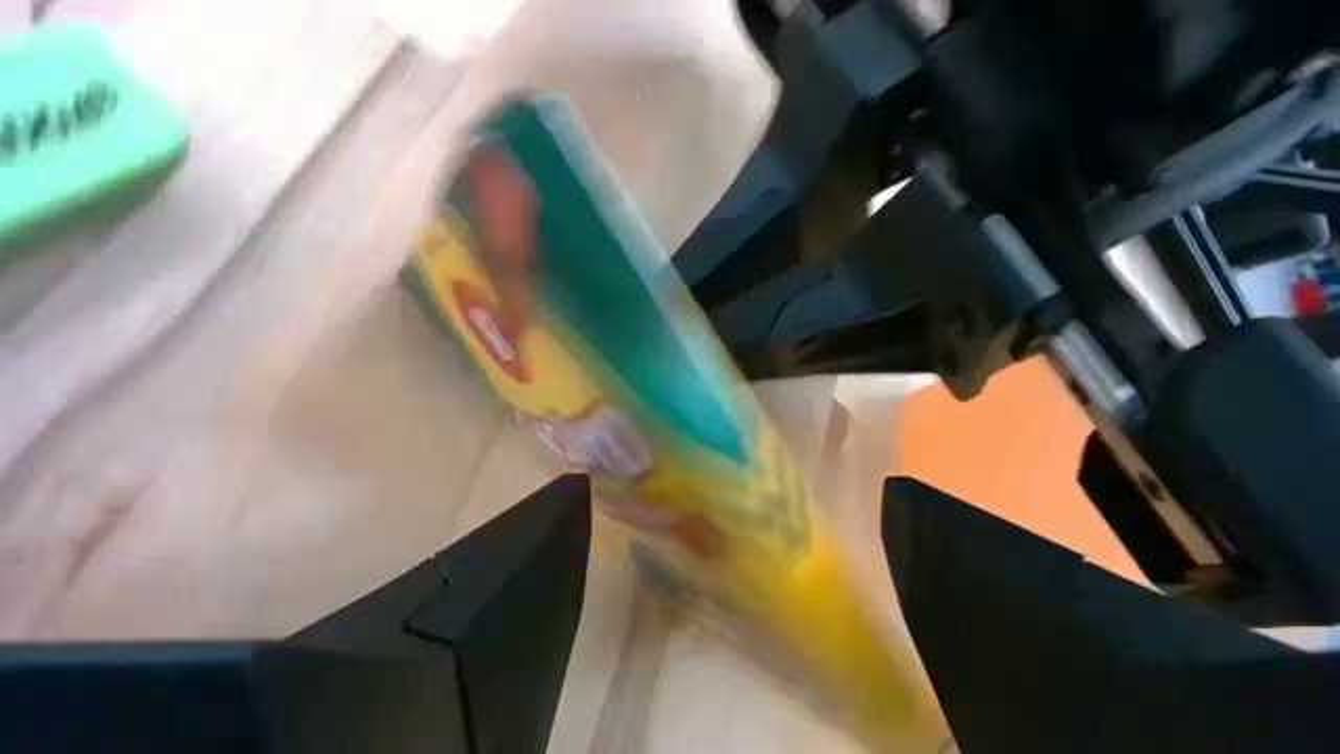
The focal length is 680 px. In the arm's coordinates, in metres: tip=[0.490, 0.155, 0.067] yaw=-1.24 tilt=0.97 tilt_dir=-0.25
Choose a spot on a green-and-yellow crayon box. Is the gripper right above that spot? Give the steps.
Green-and-yellow crayon box: at (537, 269)
Spot straight below the gripper: (594, 542)
Gap right in the picture: about -0.041 m
Gap up in the picture: about 0.025 m
Picture right, in the arm's axes = (cos(yaw), sin(yaw)) = (cos(-1.24), sin(-1.24)) = (0.325, -0.946)
Picture up, in the arm's axes = (-sin(yaw), cos(yaw)) = (0.946, 0.325)
Move = gap right * picture right + gap up * picture up = -0.041 * (0.325, -0.946) + 0.025 * (0.946, 0.325) = (0.010, 0.047) m
Goal = tip + move = (0.490, 0.155) + (0.010, 0.047) = (0.500, 0.202) m
Distance to move = sqrt(0.010^2 + 0.047^2) = 0.048 m
Lined up (within 0.02 m)? 0.048 >= 0.02, so no
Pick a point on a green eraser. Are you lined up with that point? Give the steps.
Green eraser: at (91, 128)
Spot straight below the gripper: (594, 542)
Gap right in the picture: about -0.093 m
Gap up in the picture: about 0.043 m
Picture right, in the arm's axes = (cos(yaw), sin(yaw)) = (cos(-1.24), sin(-1.24)) = (0.325, -0.946)
Picture up, in the arm's axes = (-sin(yaw), cos(yaw)) = (0.946, 0.325)
Move = gap right * picture right + gap up * picture up = -0.093 * (0.325, -0.946) + 0.043 * (0.946, 0.325) = (0.010, 0.102) m
Goal = tip + move = (0.490, 0.155) + (0.010, 0.102) = (0.500, 0.257) m
Distance to move = sqrt(0.010^2 + 0.102^2) = 0.102 m
Lined up (within 0.02 m)? 0.102 >= 0.02, so no
